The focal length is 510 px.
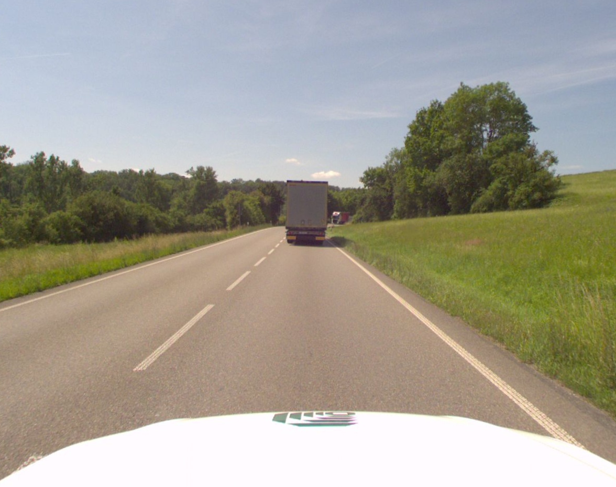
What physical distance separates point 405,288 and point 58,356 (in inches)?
291

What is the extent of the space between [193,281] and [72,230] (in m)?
61.6

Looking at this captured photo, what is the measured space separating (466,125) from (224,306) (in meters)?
65.9

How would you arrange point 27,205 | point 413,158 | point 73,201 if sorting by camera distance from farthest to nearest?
point 413,158, point 73,201, point 27,205

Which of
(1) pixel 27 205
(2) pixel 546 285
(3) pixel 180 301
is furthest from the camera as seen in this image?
(1) pixel 27 205

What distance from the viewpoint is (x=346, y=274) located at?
1410 cm

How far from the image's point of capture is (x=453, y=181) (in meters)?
65.3

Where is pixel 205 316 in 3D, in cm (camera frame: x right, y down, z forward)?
(-162, 112, 803)

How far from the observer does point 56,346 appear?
6.21 meters

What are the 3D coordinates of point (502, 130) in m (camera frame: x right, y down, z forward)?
(25.32, -14.54, 65.64)

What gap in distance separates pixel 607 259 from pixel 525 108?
7135cm

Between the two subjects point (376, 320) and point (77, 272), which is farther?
point (77, 272)

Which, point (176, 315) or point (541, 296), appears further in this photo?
point (541, 296)

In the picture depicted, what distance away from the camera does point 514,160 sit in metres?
54.2

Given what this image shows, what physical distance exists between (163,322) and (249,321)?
127cm

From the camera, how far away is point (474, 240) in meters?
21.9

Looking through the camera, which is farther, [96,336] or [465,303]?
[465,303]

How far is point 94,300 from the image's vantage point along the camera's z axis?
9567mm

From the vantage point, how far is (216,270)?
15.0m

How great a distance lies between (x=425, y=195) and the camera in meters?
79.4

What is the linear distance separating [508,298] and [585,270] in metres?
2.43

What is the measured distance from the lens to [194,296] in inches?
391

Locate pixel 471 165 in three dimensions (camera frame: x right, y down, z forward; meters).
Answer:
(21.05, -9.97, 64.90)
